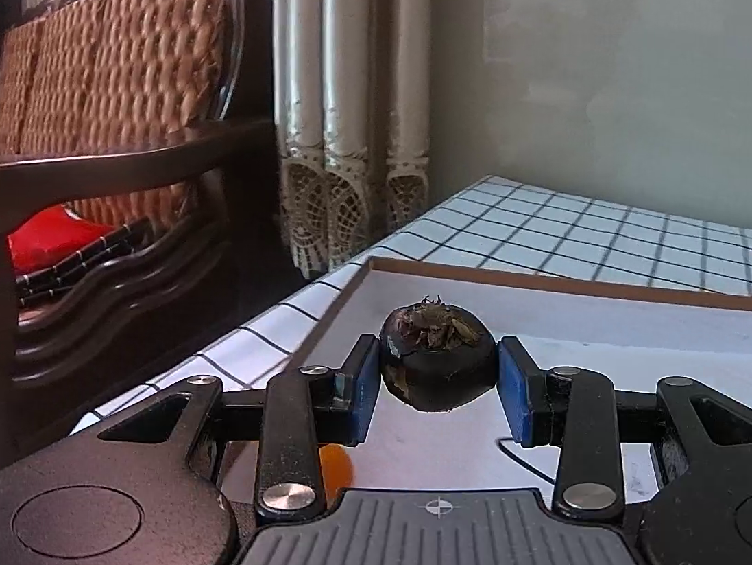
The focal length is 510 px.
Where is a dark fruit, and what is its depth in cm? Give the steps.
Location: (438, 356)
Endpoints: (416, 303), (457, 405)
Size in the image = sqrt((457 - 416)^2 + (405 - 303)^2) = 110 px
True size: about 3.3 cm
Distance from the camera = focal length * true size / size in the image = 510 * 3.3 / 110 = 15.3 cm
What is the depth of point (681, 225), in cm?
53.7
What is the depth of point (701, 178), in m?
0.564
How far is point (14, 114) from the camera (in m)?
1.176
